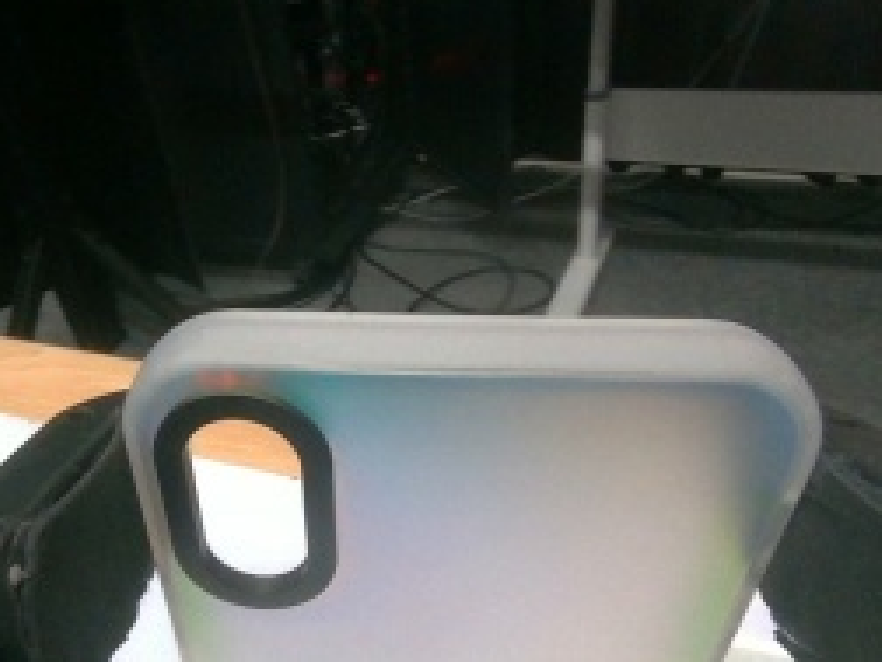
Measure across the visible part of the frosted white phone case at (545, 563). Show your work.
Real span ≈ 6.4 cm
Opposite edges: (159, 563), (764, 563)
Apparent span = 764 - 159 = 605 px
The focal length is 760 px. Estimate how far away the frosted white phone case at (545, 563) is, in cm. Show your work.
Depth = focal length · real span / apparent span = 760 · 6.4 / 605 = 8.0 cm
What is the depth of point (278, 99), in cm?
142.0
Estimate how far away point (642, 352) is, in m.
0.068
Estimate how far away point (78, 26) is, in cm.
128.1
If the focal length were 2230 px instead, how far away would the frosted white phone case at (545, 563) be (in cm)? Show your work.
Depth = focal length · real span / apparent span = 2230 · 6.4 / 605 = 23.6 cm
